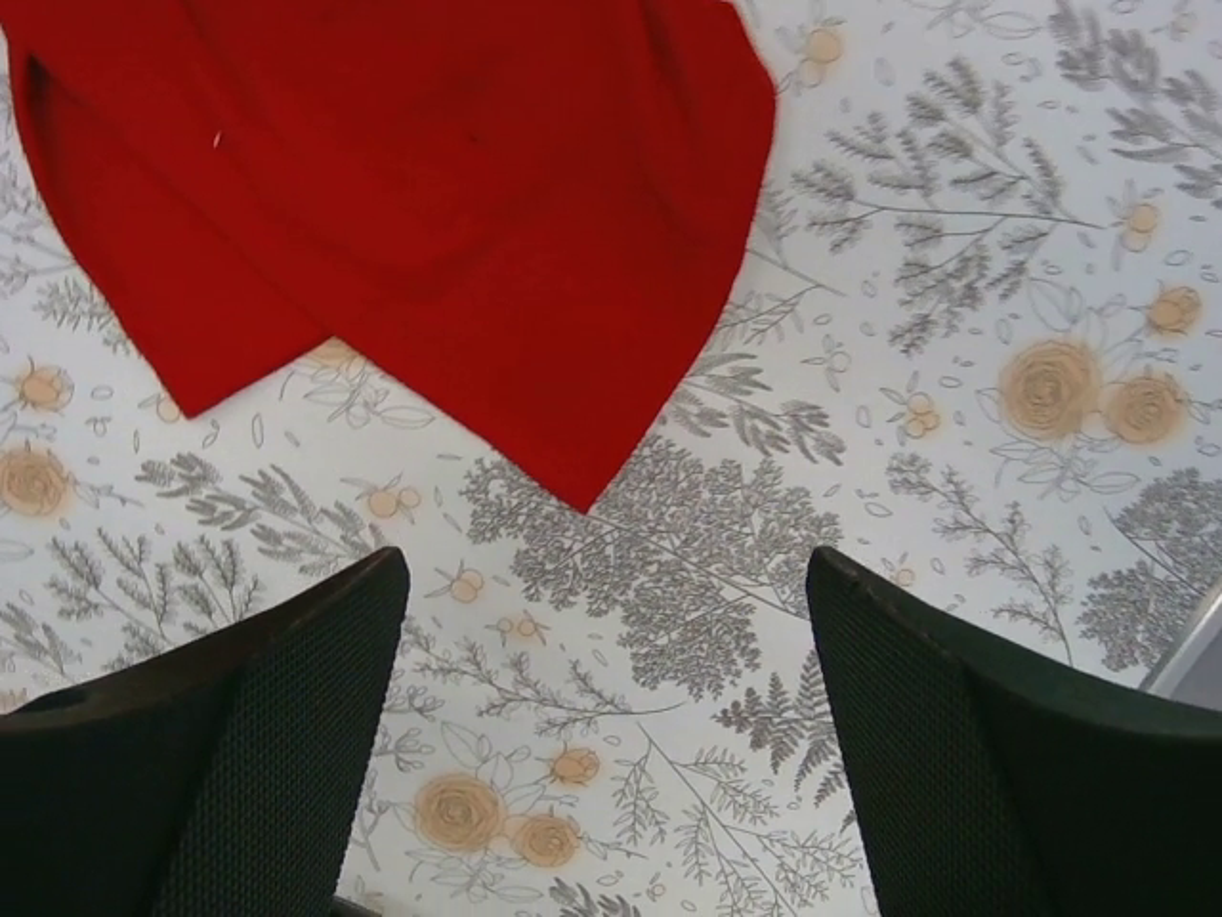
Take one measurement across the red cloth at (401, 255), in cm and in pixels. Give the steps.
Physical size ≈ 24.5 cm
Edges: (75, 255), (741, 255)
Apparent size = 741 − 75 = 666 px
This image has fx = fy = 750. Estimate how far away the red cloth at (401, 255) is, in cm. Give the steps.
Distance = focal length × physical size / apparent size = 750 × 24.5 / 666 = 27.6 cm
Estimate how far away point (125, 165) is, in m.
0.265
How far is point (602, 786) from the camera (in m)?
0.326
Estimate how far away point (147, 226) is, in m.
0.270
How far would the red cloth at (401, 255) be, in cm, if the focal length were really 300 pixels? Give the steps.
Distance = focal length × physical size / apparent size = 300 × 24.5 / 666 = 11.0 cm
